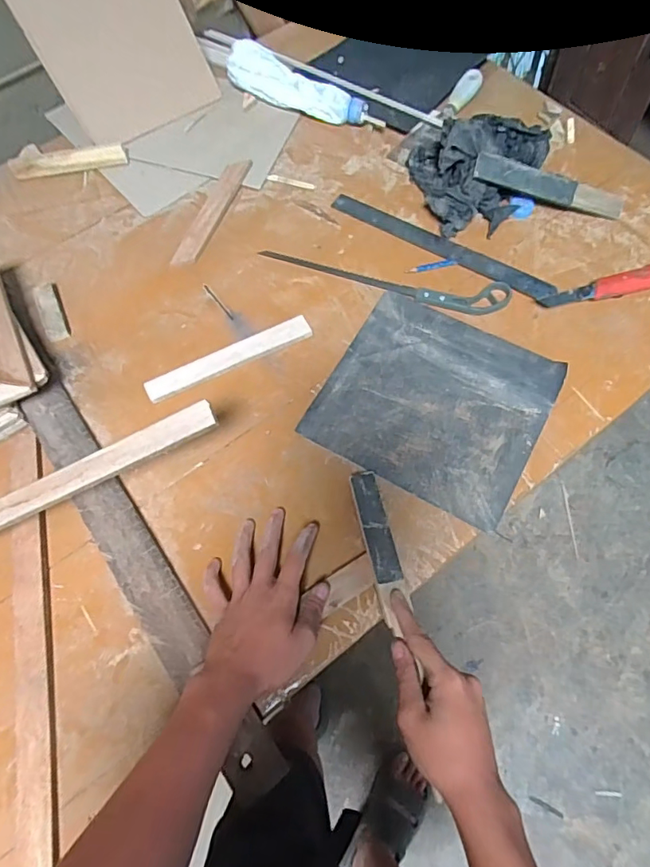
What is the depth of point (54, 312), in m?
0.65
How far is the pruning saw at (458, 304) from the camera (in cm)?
65.3
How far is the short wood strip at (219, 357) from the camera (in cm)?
62.0
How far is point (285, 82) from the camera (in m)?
0.74
